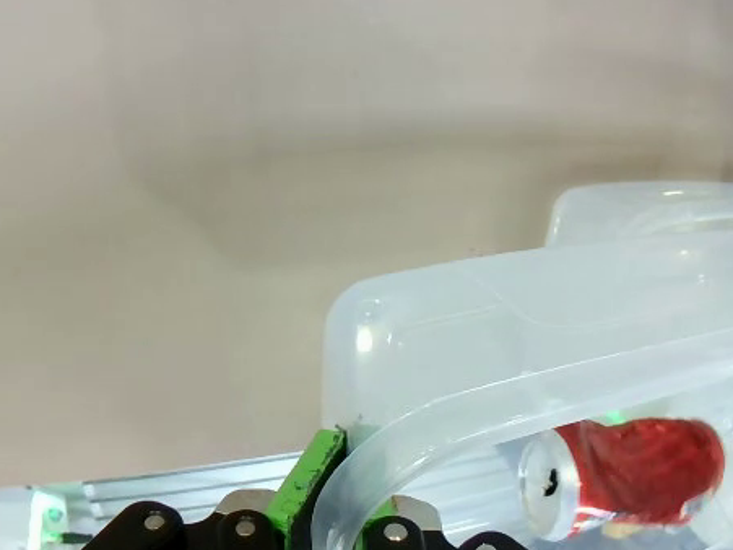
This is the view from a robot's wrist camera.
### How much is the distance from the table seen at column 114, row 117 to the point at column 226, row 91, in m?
0.062

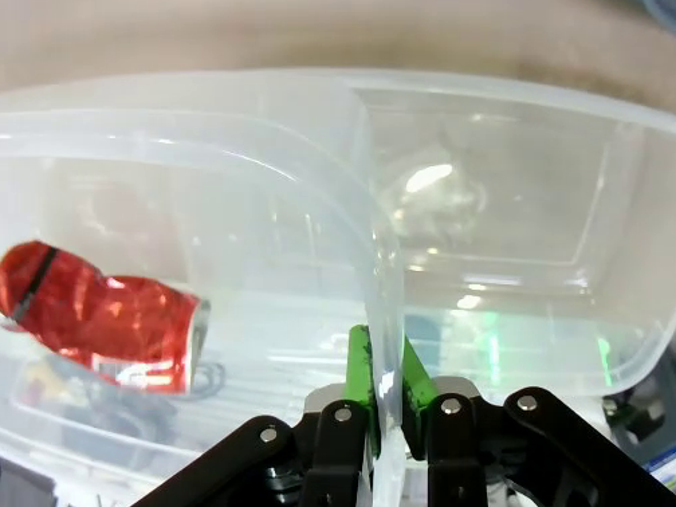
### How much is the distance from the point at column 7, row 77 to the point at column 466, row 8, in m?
0.395

